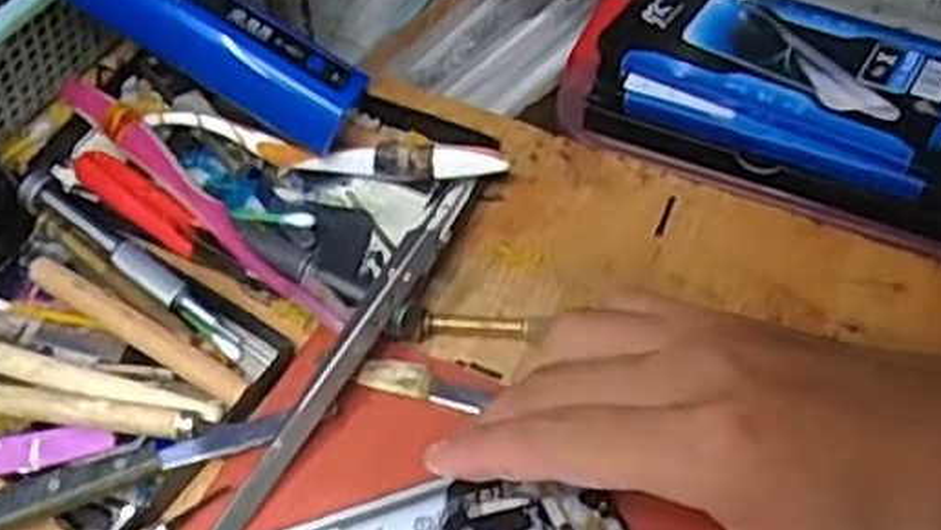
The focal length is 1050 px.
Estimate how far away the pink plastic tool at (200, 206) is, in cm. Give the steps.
Edge pixels: (70, 78), (338, 331)
Physical span across the line of sight ≈ 14.9 cm
Span in pixels = √((338 - 70)² + (331 - 78)²) = 369 px
Distance = focal length × physical span / span in pixels = 1050 × 14.9 / 369 = 42.4 cm
